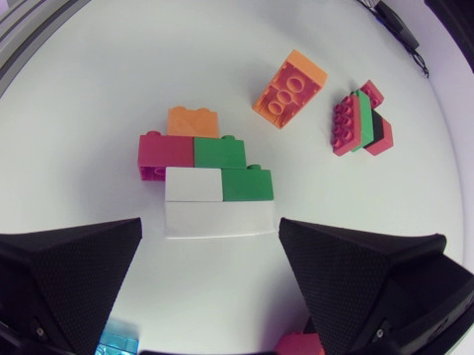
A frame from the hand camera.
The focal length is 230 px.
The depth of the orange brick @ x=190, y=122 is 0.14 m.
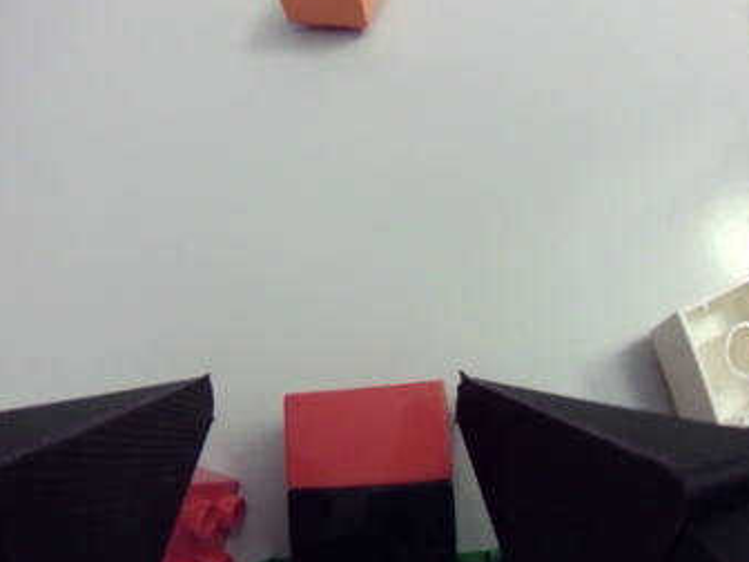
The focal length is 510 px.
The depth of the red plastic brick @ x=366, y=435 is 0.10 m.
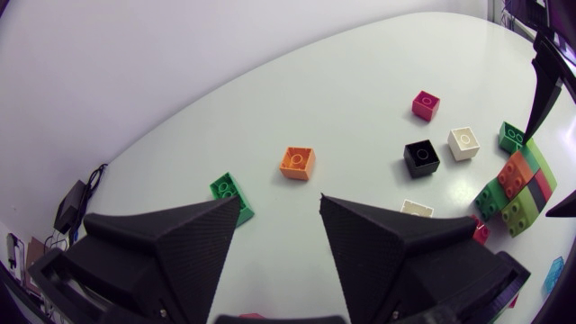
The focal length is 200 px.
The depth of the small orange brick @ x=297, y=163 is 0.23 m.
